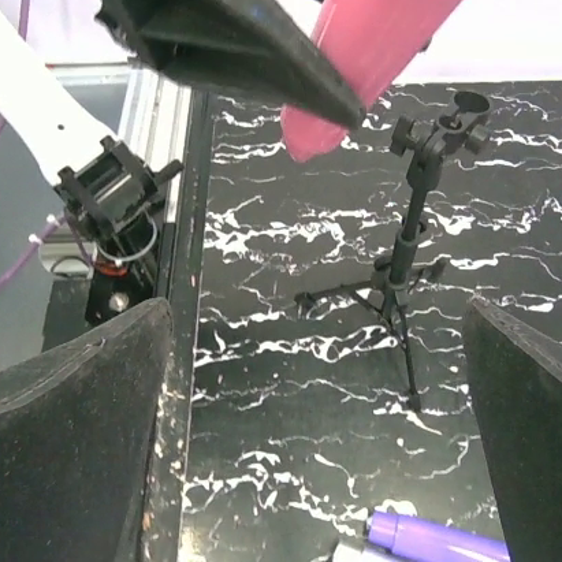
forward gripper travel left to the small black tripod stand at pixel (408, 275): 0.194 m
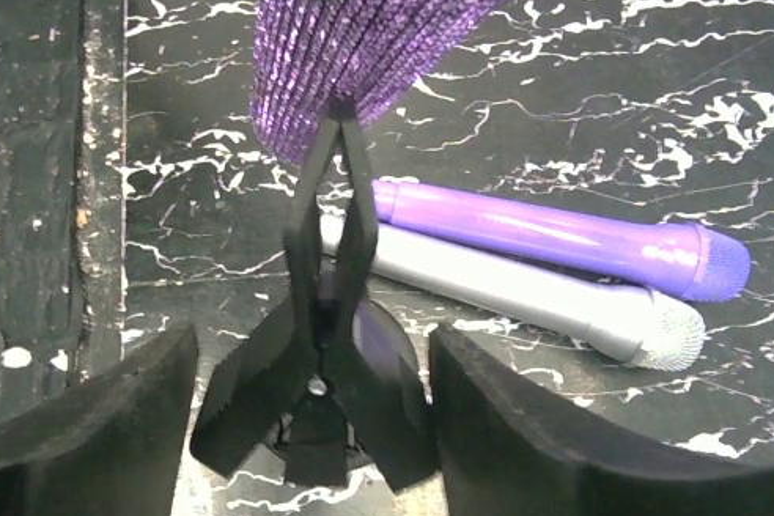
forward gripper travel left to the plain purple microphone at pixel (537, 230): 0.176 m
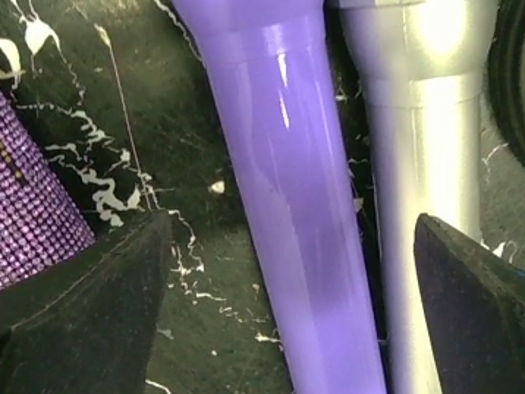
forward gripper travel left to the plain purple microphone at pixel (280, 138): 0.025 m
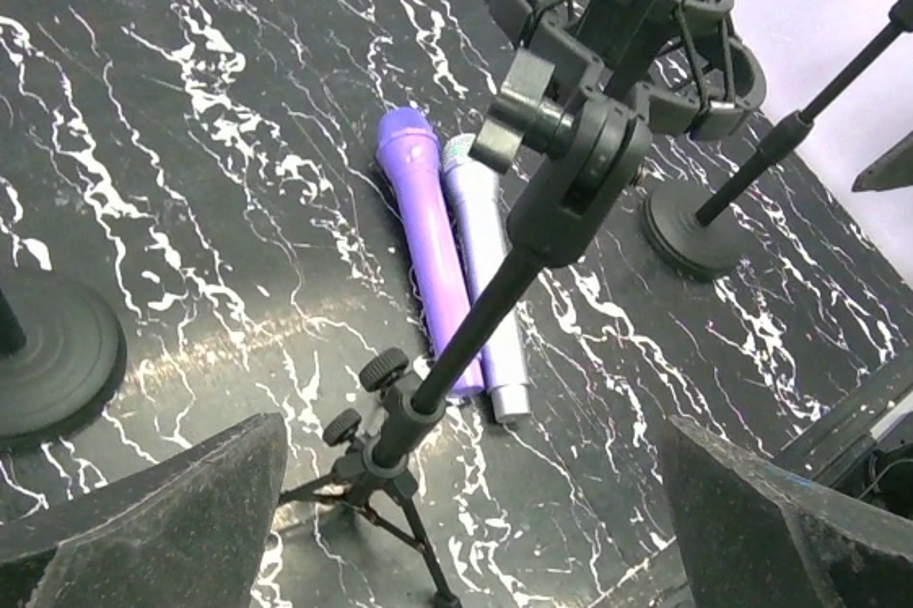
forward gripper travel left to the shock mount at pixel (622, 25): 0.102 m
